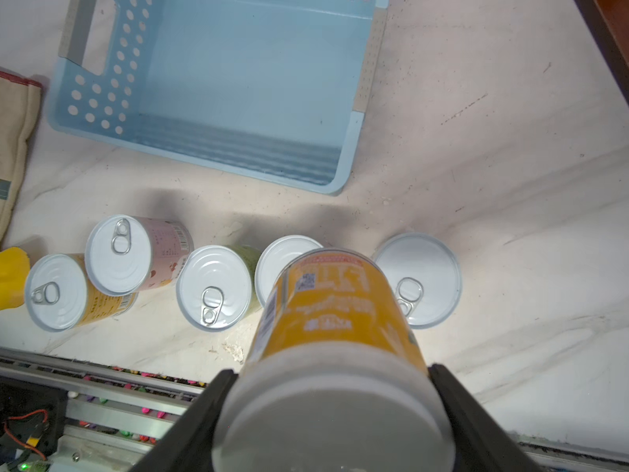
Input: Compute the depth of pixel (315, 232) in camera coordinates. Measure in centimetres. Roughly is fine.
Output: 30 centimetres
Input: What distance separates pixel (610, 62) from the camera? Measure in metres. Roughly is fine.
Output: 0.24 metres
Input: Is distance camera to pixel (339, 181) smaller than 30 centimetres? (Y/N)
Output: Y
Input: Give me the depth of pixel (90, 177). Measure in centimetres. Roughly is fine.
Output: 36 centimetres
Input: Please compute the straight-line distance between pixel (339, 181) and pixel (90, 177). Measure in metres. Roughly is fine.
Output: 0.35 metres
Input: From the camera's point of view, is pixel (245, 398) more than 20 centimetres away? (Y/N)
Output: N
